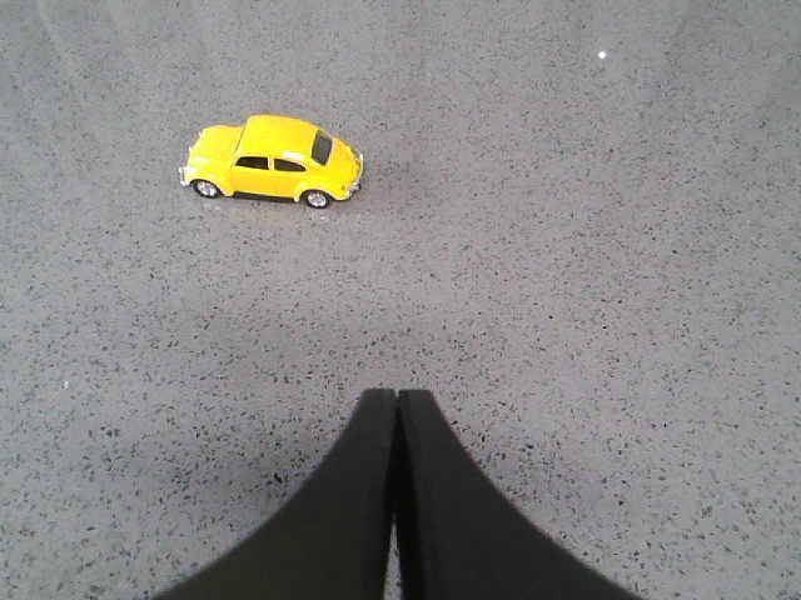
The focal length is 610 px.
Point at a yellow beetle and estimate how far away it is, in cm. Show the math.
Location: (279, 156)
Edges: (190, 151), (362, 168)
Size in pixels = sqrt((362 - 190)^2 + (168 - 151)^2) = 173 px
Physical size ≈ 10.5 cm
Depth = focal length * physical size / size in pixels = 610 * 10.5 / 173 = 37.0 cm
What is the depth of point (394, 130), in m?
0.422
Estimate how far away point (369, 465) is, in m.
0.085
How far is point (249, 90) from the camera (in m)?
0.446
